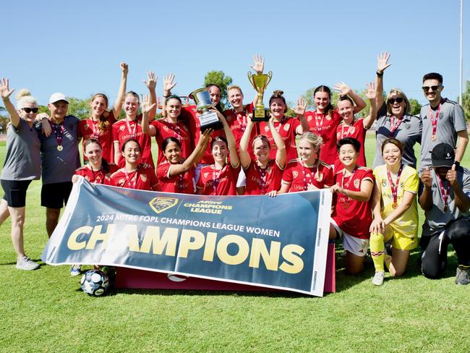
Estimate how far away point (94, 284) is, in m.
4.488
